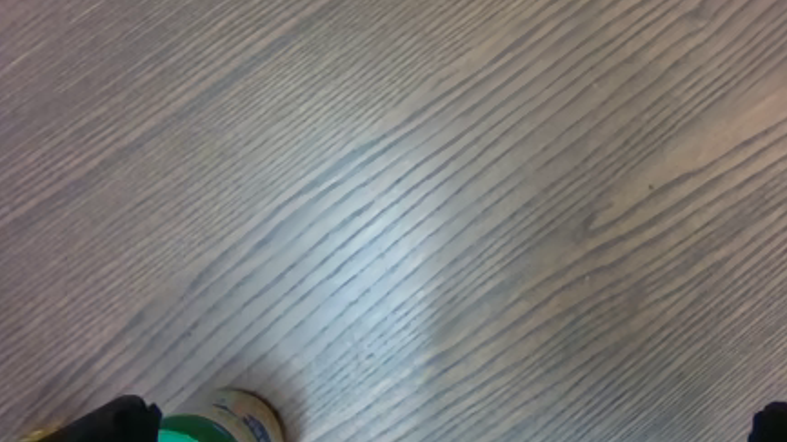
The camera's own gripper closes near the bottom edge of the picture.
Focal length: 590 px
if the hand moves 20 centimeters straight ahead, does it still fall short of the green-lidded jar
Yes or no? No.
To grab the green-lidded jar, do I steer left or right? left
